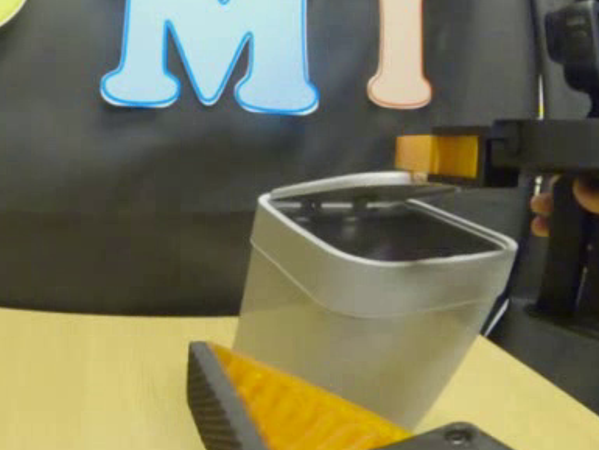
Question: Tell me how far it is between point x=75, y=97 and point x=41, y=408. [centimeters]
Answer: Around 49.0 centimeters.

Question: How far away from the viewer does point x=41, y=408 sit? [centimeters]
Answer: Roughly 49.8 centimeters from the viewpoint.

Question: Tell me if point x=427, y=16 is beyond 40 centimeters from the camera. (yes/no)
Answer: Yes.

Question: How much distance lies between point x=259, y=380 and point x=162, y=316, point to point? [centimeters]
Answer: Estimated: 74.6 centimeters.

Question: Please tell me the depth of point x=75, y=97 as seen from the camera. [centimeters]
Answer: That's 63.5 centimeters.

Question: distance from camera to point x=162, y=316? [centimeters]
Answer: Maybe 83.4 centimeters.

